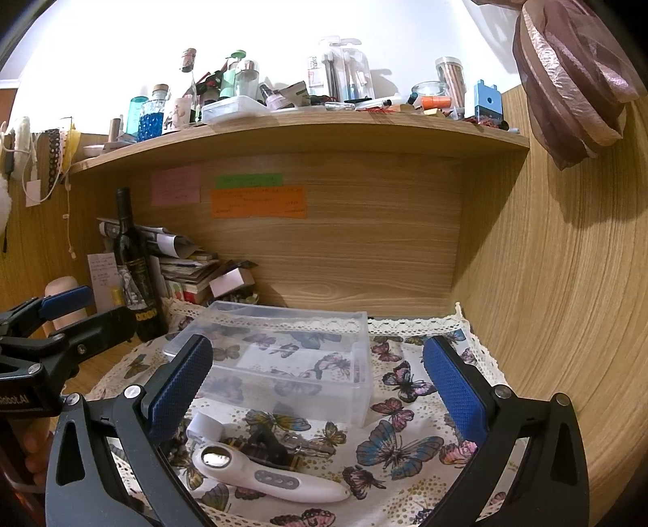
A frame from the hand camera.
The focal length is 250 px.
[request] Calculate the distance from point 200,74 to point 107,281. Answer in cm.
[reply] That's roughly 51.3 centimeters.
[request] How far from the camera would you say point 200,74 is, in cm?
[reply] 40.1 centimeters.
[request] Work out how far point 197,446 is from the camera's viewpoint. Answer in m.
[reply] It's roughly 0.203 meters from the lens.
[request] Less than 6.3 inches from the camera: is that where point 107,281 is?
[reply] nope
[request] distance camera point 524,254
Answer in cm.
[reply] The depth is 24.3 centimeters.
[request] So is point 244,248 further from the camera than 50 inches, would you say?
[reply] nope
